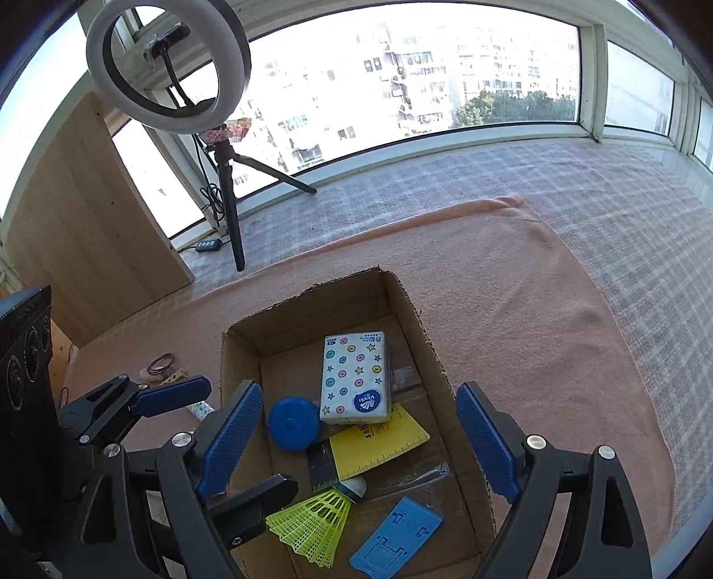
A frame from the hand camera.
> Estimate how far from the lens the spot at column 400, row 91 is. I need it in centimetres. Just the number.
37.8
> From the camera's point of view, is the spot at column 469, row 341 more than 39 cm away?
nope
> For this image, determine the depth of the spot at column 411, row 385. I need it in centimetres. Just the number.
22.6
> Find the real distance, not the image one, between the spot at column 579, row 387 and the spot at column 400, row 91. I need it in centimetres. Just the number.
51.7
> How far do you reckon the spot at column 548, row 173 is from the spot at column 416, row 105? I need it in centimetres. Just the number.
26.9
